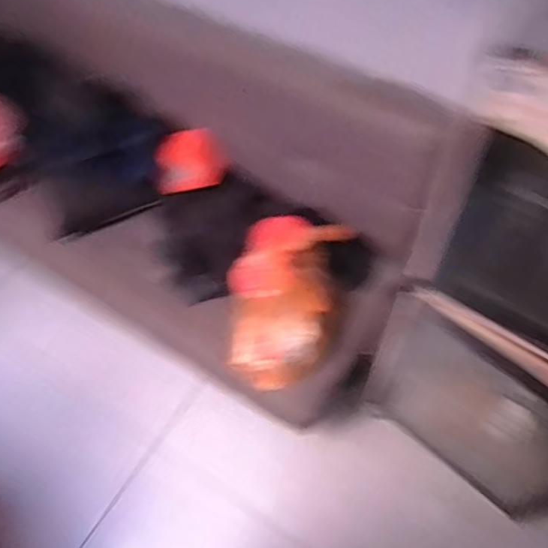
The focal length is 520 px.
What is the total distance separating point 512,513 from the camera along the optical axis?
1.29 metres

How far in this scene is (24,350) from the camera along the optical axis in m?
1.64

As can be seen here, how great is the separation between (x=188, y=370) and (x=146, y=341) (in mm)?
158

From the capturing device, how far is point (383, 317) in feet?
4.32

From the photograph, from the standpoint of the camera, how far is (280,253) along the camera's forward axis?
116.4cm

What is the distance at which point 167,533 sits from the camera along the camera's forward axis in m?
1.47

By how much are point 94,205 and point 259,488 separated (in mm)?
936

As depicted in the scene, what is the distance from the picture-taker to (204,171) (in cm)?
137.5

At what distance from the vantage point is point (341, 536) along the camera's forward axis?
4.826ft

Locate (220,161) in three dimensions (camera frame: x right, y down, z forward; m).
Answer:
(-0.137, -0.287, 1.364)

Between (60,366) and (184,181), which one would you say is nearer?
(184,181)

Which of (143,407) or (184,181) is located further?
(143,407)

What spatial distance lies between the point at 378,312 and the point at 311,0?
32.75 inches

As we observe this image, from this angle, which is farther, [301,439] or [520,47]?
[301,439]

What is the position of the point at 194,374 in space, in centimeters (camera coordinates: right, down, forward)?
(-23.2, 29.9, 154.2)

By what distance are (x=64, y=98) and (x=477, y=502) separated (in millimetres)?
1536

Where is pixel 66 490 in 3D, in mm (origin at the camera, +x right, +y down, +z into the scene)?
(-600, 629, 1511)

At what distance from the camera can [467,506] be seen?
135.6 cm

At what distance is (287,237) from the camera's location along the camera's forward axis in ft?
3.83

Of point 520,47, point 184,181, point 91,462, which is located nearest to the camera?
point 520,47

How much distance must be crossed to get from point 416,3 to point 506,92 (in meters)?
0.97

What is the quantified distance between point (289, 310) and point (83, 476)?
34.01 inches

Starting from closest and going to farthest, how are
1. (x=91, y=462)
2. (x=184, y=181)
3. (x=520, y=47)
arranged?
(x=520, y=47), (x=184, y=181), (x=91, y=462)
